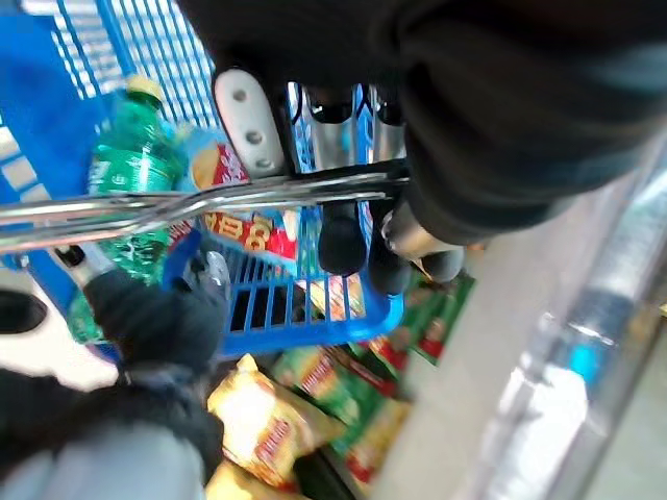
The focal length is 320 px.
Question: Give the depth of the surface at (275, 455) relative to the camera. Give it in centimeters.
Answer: about 65.9 centimeters

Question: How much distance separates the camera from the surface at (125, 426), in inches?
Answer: about 5.8 inches

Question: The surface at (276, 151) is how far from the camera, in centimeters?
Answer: about 9.8 centimeters

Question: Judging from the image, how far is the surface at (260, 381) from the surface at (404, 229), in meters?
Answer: about 0.666 meters

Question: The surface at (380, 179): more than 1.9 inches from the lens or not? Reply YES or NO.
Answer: YES

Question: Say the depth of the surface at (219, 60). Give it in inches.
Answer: about 2.9 inches

